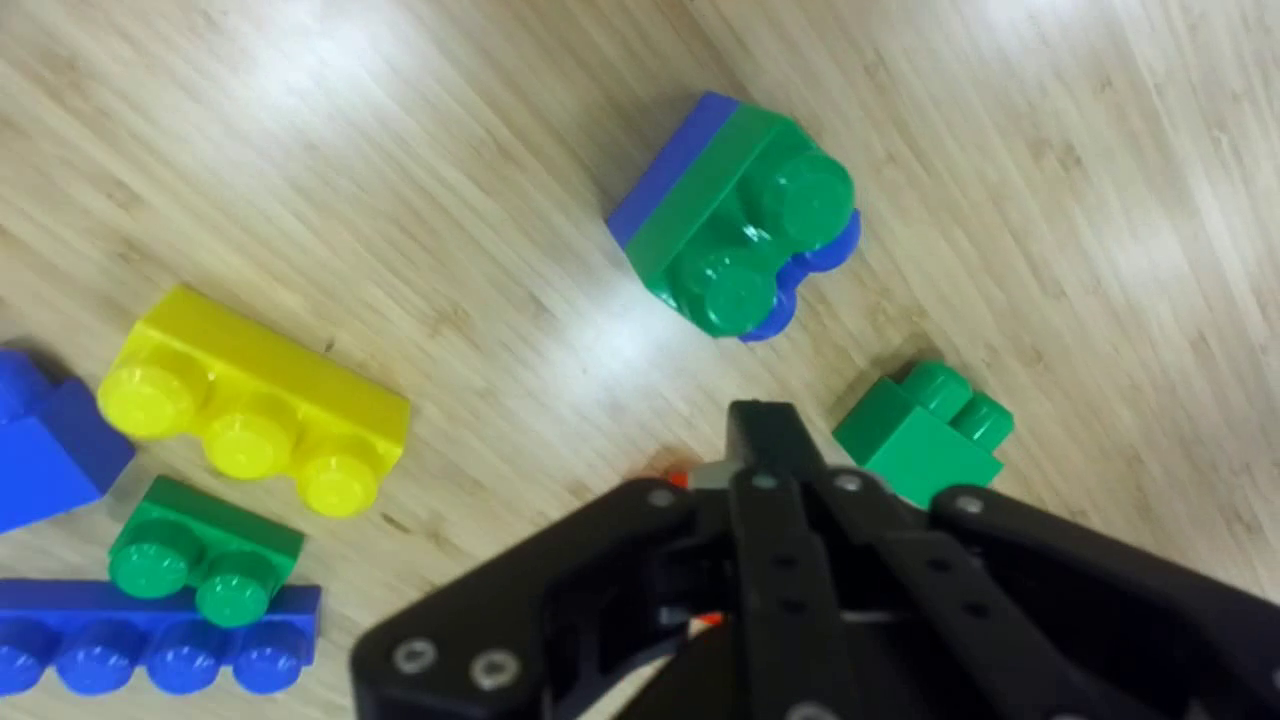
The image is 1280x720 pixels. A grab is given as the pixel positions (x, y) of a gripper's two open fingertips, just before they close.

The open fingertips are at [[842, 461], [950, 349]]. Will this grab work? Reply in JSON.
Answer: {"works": true}

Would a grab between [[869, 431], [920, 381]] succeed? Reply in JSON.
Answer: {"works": false, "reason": "too_narrow"}

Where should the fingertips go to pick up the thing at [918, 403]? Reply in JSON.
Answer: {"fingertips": [[865, 472], [993, 365]]}

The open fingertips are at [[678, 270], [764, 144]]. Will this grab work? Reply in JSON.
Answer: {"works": false, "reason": "too_narrow"}

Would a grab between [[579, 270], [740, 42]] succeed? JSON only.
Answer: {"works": false, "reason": "misses"}

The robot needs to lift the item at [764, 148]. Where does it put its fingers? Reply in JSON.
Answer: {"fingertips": [[648, 315], [820, 111]]}

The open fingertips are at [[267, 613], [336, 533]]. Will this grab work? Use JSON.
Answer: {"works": false, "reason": "slips"}

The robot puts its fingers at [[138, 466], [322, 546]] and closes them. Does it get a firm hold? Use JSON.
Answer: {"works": false, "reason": "slips"}

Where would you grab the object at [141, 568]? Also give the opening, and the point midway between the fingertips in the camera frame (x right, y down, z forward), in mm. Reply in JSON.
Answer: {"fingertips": [[98, 508], [319, 566]], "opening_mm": 88, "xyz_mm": [-181, 75, 313]}

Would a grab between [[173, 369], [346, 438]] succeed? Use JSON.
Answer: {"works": false, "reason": "too_narrow"}

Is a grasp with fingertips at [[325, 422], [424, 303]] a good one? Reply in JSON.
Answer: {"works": false, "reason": "finger_hits_object"}

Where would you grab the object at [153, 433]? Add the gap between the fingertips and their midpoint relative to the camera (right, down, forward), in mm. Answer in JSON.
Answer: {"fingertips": [[279, 488], [315, 341]], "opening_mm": 66, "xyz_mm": [-127, 21, 272]}

